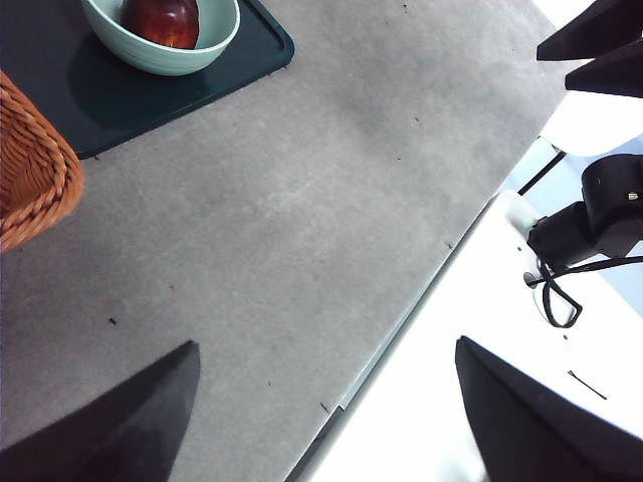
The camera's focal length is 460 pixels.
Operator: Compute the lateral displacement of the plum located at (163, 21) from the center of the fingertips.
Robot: left: 128 millimeters
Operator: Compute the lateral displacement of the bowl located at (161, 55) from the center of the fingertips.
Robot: left: 124 millimeters
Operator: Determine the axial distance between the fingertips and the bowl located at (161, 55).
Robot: 259 millimeters
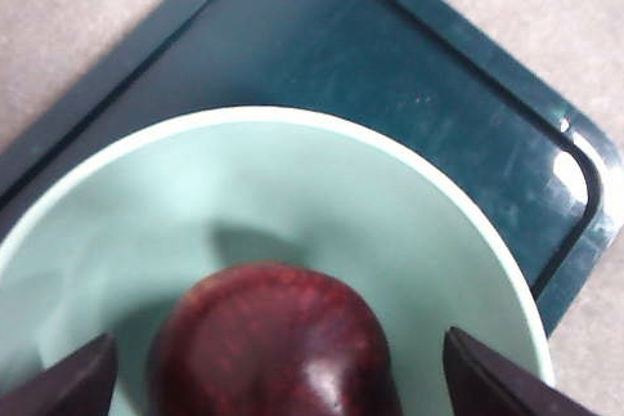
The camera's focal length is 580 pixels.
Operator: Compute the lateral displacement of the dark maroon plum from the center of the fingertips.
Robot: left: 3 millimeters
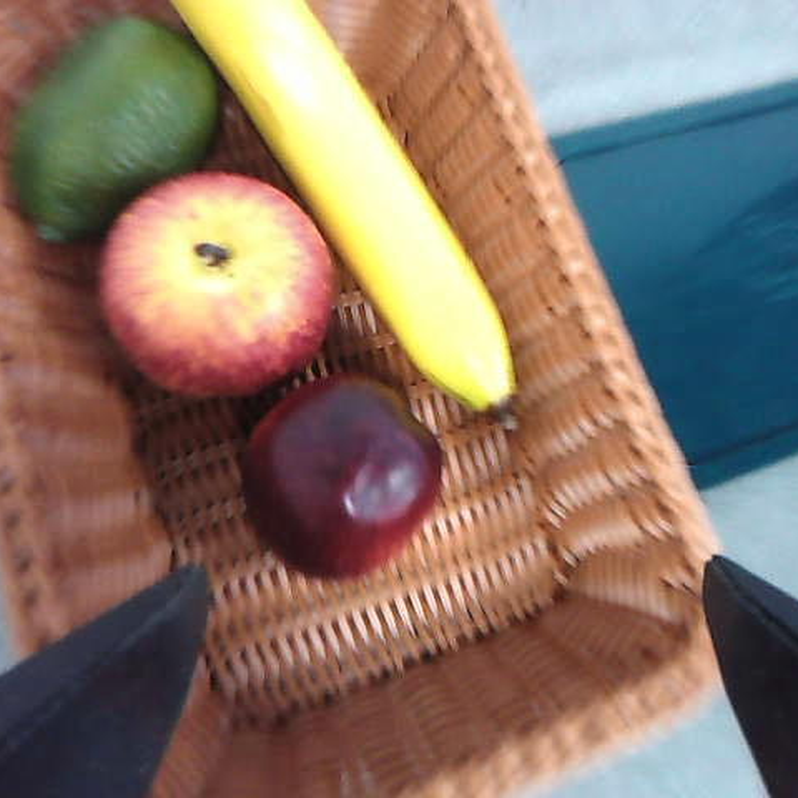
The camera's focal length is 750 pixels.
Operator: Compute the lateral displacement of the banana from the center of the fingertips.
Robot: left: 36 millimeters
